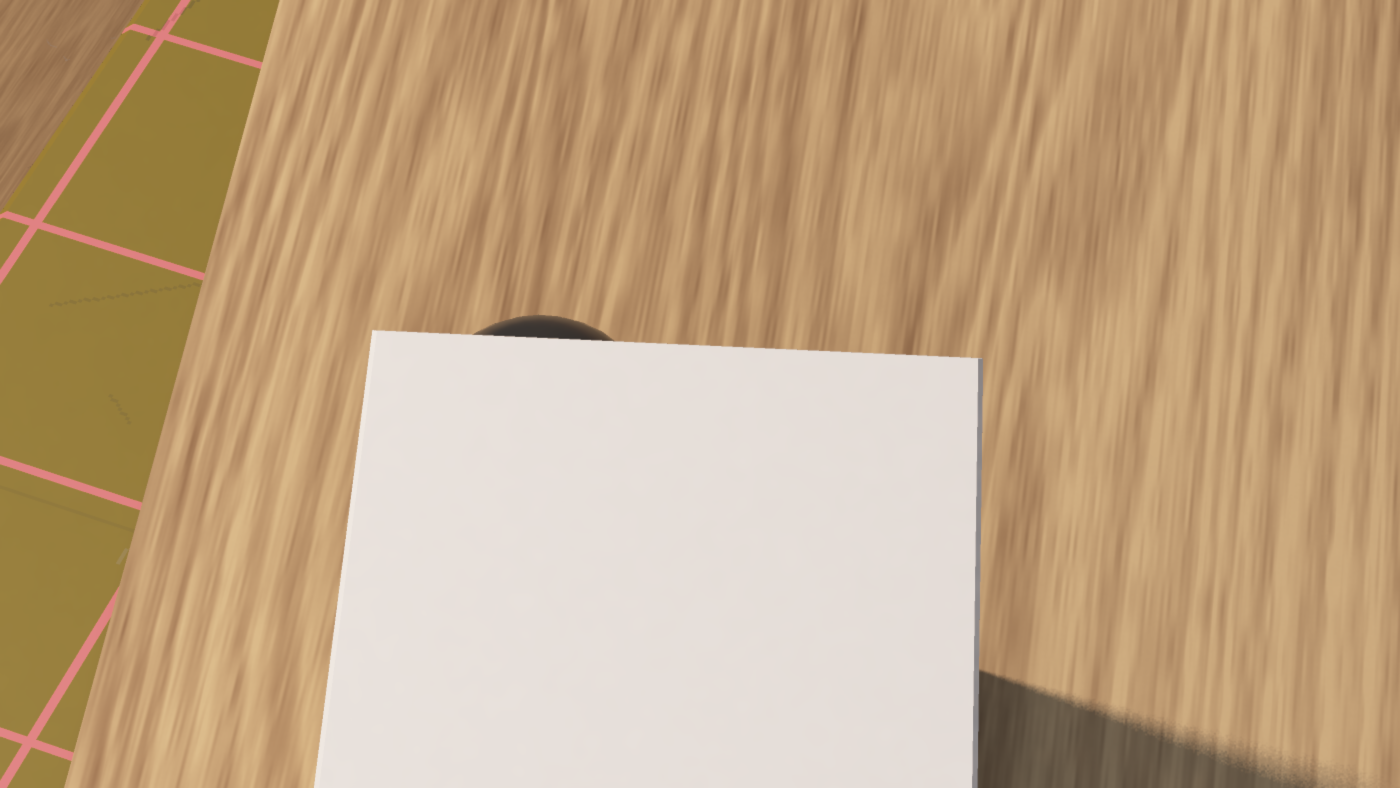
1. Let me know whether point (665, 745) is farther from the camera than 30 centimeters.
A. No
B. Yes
B.
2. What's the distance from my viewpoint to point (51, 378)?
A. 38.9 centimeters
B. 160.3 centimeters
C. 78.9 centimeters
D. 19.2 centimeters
C.
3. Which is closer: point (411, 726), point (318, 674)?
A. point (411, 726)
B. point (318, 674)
A.
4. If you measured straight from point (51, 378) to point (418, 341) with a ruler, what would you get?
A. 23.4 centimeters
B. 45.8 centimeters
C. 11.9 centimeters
C.
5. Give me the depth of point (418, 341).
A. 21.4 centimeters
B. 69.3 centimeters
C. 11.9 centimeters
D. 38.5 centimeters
B.
